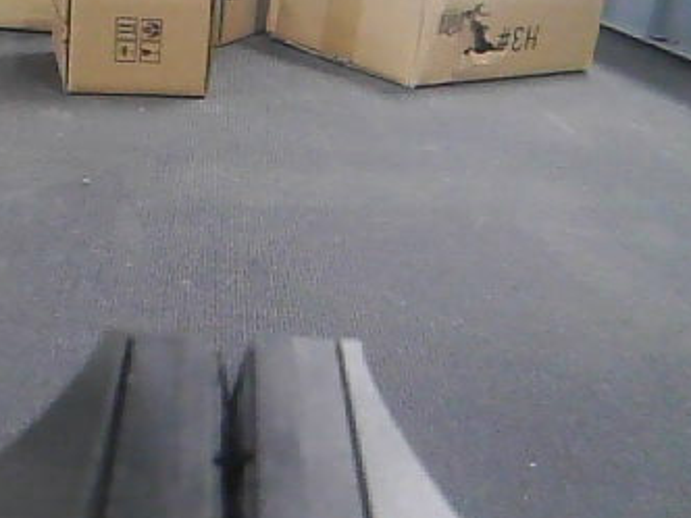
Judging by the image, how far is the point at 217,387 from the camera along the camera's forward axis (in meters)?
0.106

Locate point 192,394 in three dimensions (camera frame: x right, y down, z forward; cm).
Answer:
(-1.5, 1.4, 10.4)

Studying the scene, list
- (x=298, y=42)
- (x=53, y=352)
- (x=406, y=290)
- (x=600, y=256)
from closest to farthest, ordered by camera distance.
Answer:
(x=53, y=352)
(x=406, y=290)
(x=600, y=256)
(x=298, y=42)

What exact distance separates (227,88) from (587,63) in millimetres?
404

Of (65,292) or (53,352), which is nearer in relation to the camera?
(53,352)

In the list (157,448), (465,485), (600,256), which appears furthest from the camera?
(600,256)

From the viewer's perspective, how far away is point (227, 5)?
99.4cm

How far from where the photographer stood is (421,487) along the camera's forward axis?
0.309ft

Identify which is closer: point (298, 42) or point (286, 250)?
point (286, 250)

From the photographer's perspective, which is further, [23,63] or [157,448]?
[23,63]

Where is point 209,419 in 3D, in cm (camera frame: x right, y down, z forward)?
(-1.3, 1.5, 10.0)

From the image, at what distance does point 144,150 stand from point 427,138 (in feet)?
0.741

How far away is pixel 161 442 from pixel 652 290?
50.8cm

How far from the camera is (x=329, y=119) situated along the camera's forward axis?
80.2cm

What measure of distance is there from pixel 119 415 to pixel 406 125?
728 mm

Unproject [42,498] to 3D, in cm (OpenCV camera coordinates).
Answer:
(-2.5, 2.0, 8.4)

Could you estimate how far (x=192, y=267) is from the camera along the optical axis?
0.518 meters

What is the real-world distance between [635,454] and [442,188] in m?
0.293

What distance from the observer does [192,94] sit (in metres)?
0.806

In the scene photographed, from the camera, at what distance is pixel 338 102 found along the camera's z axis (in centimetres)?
85.2

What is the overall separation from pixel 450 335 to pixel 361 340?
4.4cm

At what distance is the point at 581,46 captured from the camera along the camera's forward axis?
1050 mm

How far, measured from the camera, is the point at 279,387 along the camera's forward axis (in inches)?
4.19
